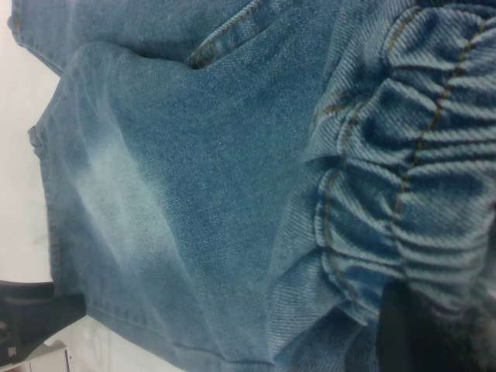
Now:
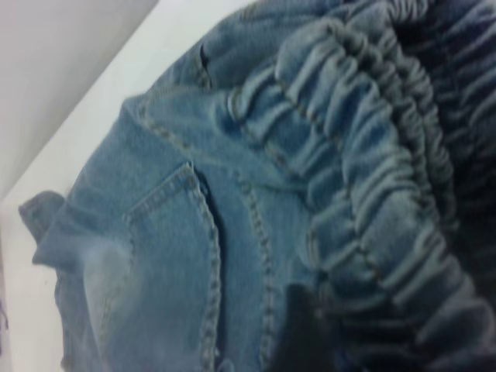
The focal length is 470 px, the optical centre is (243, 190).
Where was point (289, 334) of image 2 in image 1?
on the gripper
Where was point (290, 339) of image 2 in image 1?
on the gripper
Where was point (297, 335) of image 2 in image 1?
on the gripper
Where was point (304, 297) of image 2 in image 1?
on the gripper
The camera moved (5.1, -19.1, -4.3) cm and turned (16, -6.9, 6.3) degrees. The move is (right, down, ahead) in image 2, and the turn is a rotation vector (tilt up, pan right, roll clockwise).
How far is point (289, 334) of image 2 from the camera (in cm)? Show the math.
Match in image 1: it moves with the camera, so can't triangulate
Estimated depth: about 9.8 cm
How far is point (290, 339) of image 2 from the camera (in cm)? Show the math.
Match in image 1: it moves with the camera, so can't triangulate
Estimated depth: about 9.6 cm
